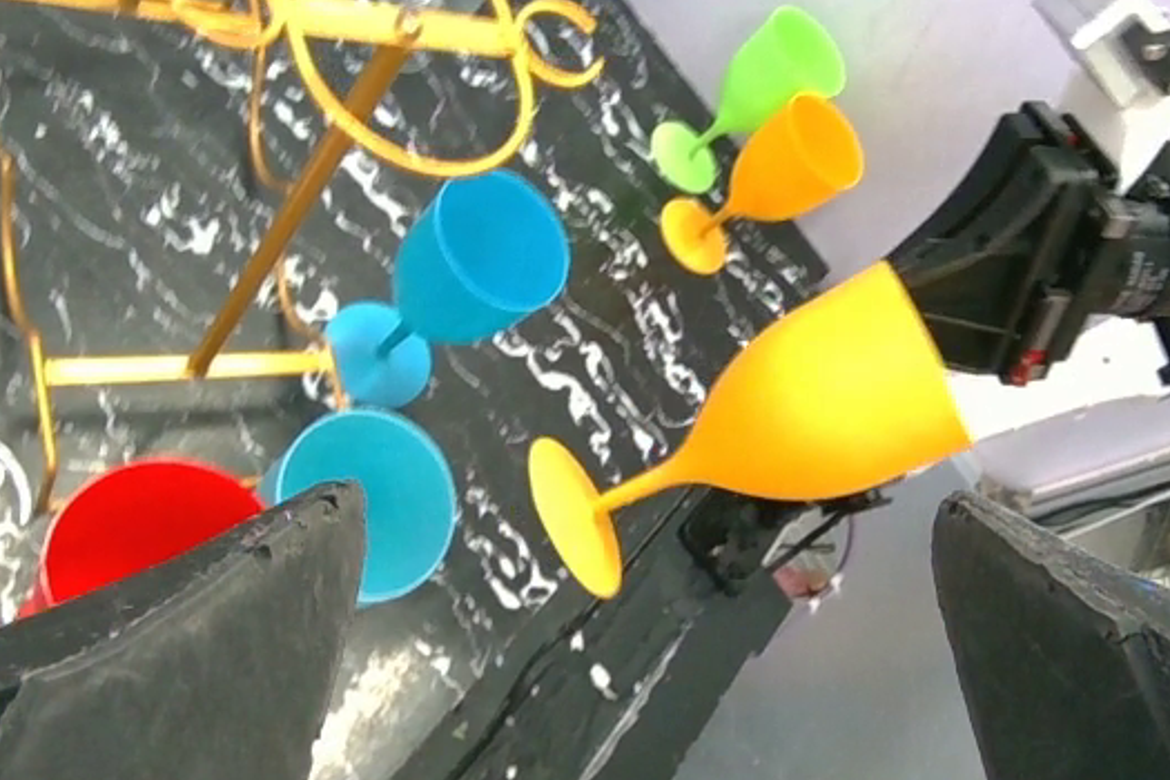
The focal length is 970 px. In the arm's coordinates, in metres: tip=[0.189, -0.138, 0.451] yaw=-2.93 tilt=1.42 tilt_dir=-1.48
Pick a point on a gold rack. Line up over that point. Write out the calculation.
Gold rack: pixel (469, 36)
Spot straight below the gripper: (79, 772)
Offset right in the picture ≈ 0.006 m
Offset up in the picture ≈ 0.198 m
Picture right, in the arm's axes = (cos(yaw), sin(yaw)) = (cos(-2.93), sin(-2.93)) = (-0.978, -0.210)
Picture up, in the arm's axes = (-sin(yaw), cos(yaw)) = (0.210, -0.978)
Move = offset right · picture right + offset up · picture up = 0.006 · (-0.978, -0.210) + 0.198 · (0.210, -0.978) = (0.036, -0.195) m
Goal = tip + move = (0.189, -0.138) + (0.036, -0.195) = (0.225, -0.333) m
Length of the move = √(0.036² + (-0.195)²) = 0.198 m
Lined up before moving (within 0.02 m)? 0.198 ≥ 0.02, so no
